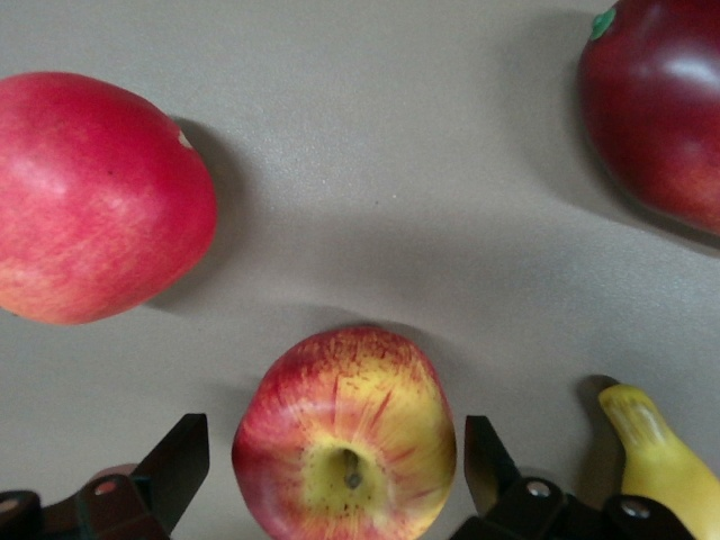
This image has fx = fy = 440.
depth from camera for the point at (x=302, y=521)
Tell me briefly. Roughly 12.7 cm.
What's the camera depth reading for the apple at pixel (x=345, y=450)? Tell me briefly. I'd estimate 13.3 cm.
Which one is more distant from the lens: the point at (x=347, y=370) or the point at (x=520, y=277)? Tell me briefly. The more distant is the point at (x=520, y=277).
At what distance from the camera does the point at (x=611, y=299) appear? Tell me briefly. Depth: 17.9 cm.
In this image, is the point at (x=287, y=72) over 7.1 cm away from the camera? Yes.
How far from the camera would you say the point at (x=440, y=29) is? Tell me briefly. 16.7 cm.
